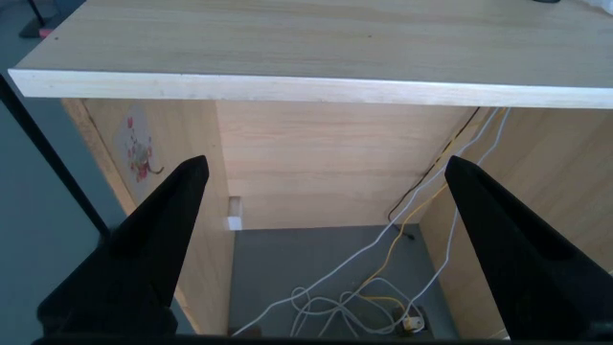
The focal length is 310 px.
3D dist the spot at (560, 39) to the spot at (404, 58) ... 125 millimeters
straight-line distance the spot at (425, 319) to the spot at (233, 83) ... 1125 millimeters
the spot at (172, 151) camera depth ... 429 millimeters
deeper object, the spot at (425, 319) vs the spot at (560, 39) ... the spot at (425, 319)
